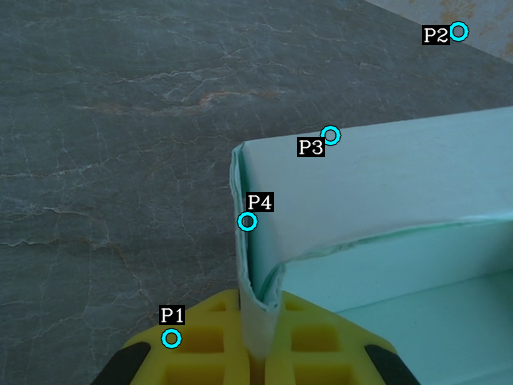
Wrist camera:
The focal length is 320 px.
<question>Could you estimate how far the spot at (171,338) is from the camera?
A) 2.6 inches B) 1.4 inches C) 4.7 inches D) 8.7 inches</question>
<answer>A) 2.6 inches</answer>
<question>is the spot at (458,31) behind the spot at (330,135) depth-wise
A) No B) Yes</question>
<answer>B) Yes</answer>
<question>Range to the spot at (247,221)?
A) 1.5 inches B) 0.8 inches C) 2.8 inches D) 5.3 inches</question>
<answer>C) 2.8 inches</answer>
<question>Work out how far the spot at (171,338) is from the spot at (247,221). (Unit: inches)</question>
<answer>1.2 inches</answer>
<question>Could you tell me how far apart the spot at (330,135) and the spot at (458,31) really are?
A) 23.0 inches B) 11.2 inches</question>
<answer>A) 23.0 inches</answer>
